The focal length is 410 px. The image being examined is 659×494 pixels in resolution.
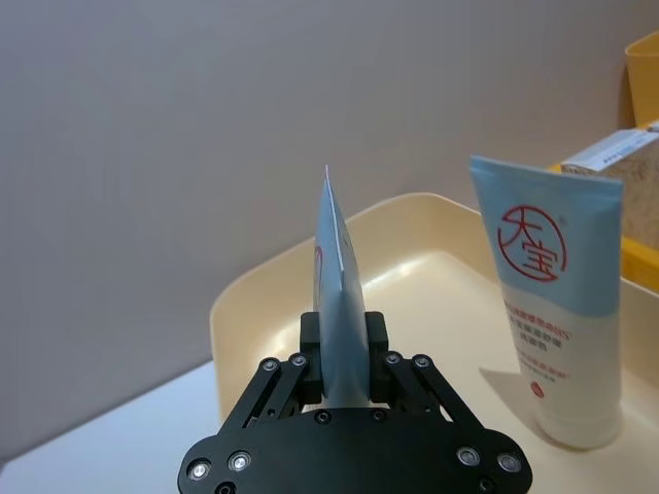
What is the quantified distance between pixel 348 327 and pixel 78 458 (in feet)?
1.282

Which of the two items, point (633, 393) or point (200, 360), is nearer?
point (633, 393)

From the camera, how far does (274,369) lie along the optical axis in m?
0.151

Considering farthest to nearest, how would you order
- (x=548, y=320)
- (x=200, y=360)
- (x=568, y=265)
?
(x=200, y=360) > (x=548, y=320) > (x=568, y=265)

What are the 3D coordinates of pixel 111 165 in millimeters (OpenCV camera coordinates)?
(-188, -73, 349)

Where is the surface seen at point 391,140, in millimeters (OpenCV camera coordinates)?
(63, -108, 405)

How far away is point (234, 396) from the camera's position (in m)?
0.300

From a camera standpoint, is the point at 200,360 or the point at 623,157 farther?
the point at 200,360

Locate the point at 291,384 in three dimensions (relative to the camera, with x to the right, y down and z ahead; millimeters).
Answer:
(-13, 49, 145)

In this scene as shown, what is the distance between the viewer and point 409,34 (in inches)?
14.48

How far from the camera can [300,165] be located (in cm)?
39.1

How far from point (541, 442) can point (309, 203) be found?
0.905 ft

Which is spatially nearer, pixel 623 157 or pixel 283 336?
pixel 623 157

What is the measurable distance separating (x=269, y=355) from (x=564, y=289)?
0.301 m

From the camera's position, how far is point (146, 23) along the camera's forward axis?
31.5 centimetres

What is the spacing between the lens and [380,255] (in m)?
0.443

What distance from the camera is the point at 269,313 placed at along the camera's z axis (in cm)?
42.5

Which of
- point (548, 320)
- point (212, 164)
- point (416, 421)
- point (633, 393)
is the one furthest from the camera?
point (212, 164)

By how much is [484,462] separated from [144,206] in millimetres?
350

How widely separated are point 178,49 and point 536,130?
0.370 m

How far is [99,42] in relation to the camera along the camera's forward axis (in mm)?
312

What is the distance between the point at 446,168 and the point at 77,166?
35.2cm

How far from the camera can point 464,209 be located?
0.360 metres
